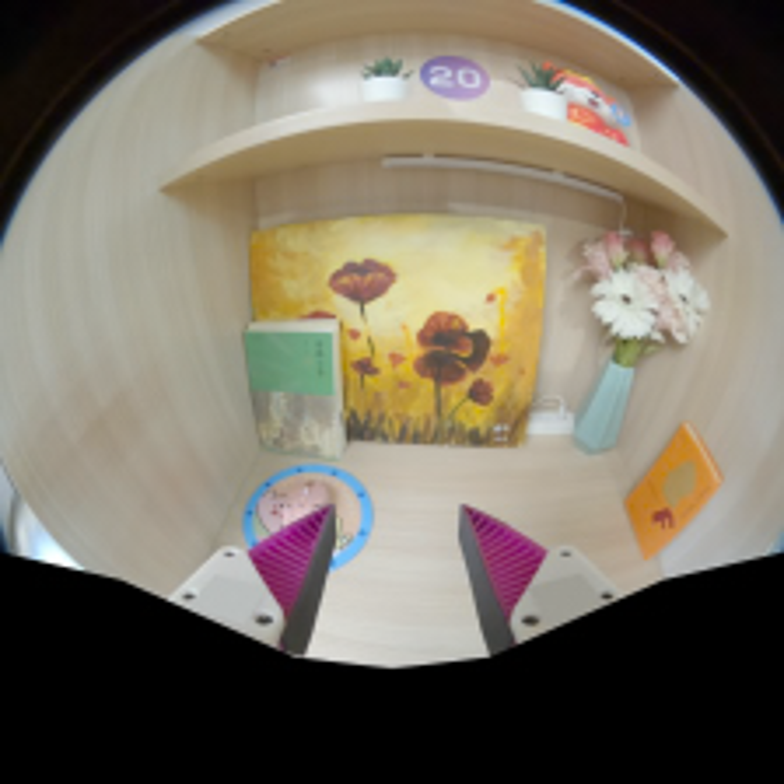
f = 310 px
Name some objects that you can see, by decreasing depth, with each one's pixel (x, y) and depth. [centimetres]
- white power strip: [551, 414]; 57.2 cm
- blue round plate: [355, 488]; 49.0 cm
- green book: [295, 369]; 48.9 cm
- yellow flower painting: [439, 316]; 46.5 cm
- light blue vase: [600, 421]; 45.3 cm

